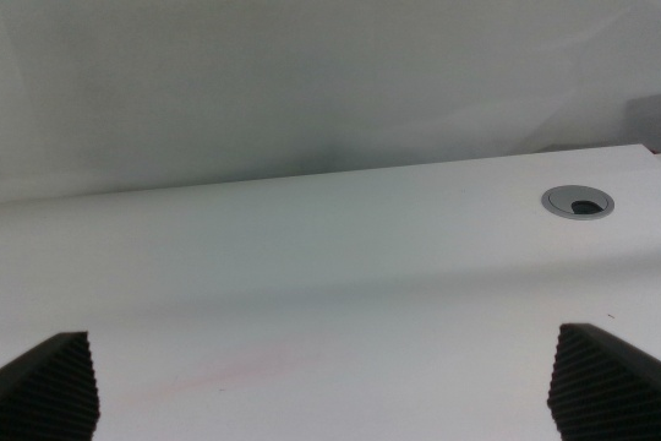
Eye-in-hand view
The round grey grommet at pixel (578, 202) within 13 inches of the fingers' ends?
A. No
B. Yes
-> A
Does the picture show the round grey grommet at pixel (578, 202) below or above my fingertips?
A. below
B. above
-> B
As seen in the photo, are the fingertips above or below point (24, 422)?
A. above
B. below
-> A
